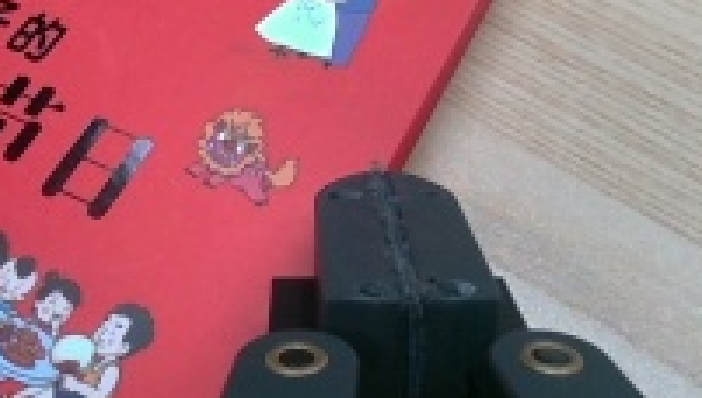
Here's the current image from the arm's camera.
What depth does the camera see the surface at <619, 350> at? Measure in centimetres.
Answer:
10.6 centimetres, roughly.
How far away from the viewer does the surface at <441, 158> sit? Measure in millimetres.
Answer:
That's 123 millimetres.
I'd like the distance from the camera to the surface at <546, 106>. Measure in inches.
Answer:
5.0 inches.
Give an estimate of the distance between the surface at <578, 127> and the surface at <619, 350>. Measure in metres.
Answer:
About 0.037 metres apart.
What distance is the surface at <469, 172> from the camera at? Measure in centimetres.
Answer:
It's 12.2 centimetres away.
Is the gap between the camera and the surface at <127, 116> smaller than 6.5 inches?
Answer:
Yes
